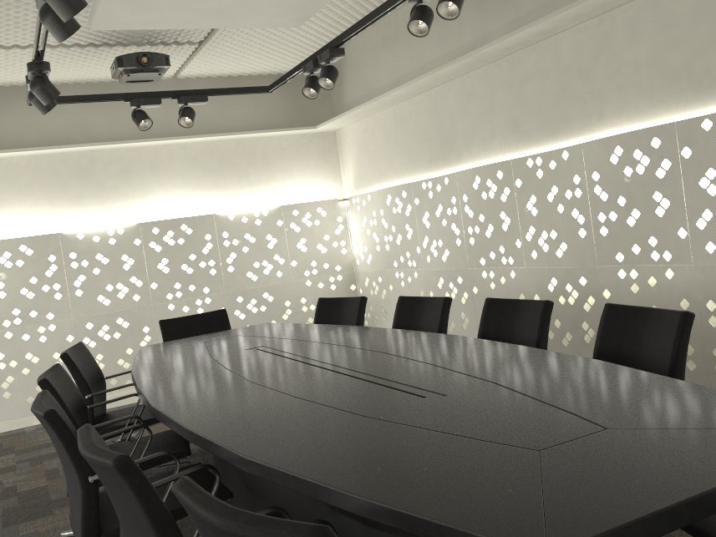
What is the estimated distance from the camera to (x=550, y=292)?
4256 millimetres

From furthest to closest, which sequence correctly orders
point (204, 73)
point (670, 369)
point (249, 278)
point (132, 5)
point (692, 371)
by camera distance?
1. point (249, 278)
2. point (204, 73)
3. point (692, 371)
4. point (132, 5)
5. point (670, 369)

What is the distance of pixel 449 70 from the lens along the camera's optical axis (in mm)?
4593

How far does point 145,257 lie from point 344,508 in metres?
4.73

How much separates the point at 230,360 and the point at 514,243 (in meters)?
2.09

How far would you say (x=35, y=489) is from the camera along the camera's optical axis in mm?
3932

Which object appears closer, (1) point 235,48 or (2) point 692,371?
(2) point 692,371

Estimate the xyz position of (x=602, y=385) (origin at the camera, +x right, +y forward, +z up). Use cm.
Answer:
(62, 190, -30)

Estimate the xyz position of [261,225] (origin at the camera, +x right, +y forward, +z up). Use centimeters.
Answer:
(-81, 623, 36)

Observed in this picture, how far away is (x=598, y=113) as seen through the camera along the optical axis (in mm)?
3827

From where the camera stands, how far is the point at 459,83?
16.0ft

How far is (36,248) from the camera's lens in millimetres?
5452

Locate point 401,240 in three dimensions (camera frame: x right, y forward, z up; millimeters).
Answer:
(337, 5759, 221)

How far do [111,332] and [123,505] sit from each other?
432 centimetres

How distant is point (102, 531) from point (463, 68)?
135 inches

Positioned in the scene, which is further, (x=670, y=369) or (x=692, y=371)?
(x=692, y=371)

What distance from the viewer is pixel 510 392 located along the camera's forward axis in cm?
196

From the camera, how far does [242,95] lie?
6.31m

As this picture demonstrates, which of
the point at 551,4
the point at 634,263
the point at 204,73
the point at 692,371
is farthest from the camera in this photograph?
the point at 204,73

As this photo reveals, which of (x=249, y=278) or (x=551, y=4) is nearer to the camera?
(x=551, y=4)

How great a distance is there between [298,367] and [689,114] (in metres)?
2.10

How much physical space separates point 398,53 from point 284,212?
167 centimetres

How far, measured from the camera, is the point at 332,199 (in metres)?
6.49
